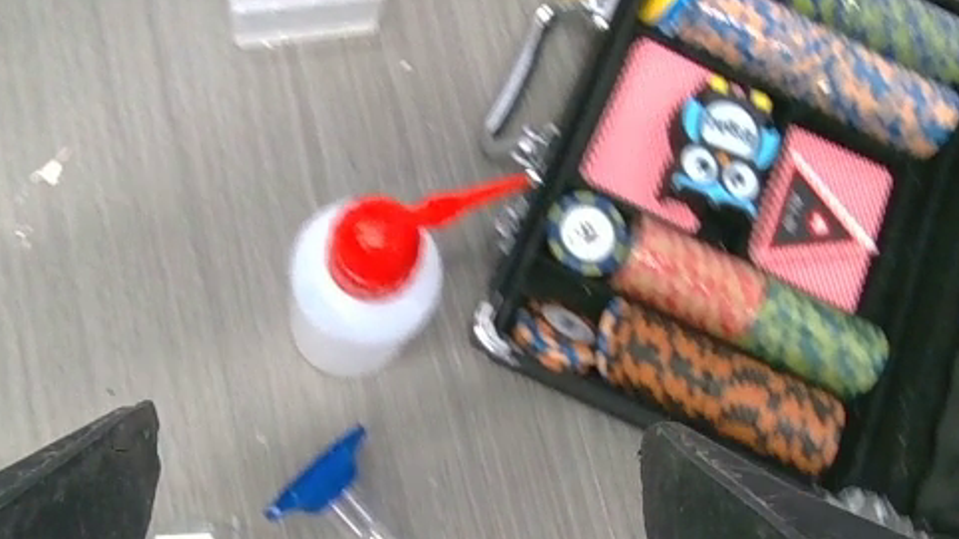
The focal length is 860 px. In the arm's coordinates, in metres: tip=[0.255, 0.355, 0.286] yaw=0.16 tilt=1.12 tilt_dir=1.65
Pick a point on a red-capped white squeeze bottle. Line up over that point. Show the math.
Red-capped white squeeze bottle: pixel (363, 251)
Where the gripper would land: (318, 496)
Offset right in the image: about 0.006 m
Offset up in the image: about 0.076 m
Image right, in the arm's axes = (cos(yaw), sin(yaw)) = (cos(0.16), sin(0.16)) = (0.987, 0.159)
Image up, in the arm's axes = (-sin(yaw), cos(yaw)) = (-0.159, 0.987)
Move = offset right * image right + offset up * image up = 0.006 * (0.987, 0.159) + 0.076 * (-0.159, 0.987) = (-0.006, 0.076) m
New position = tip + move = (0.255, 0.355) + (-0.006, 0.076) = (0.249, 0.431) m
Distance to move = sqrt((-0.006)^2 + 0.076^2) = 0.076 m
Already lined up (within 0.02 m)? 0.076 >= 0.02, so no
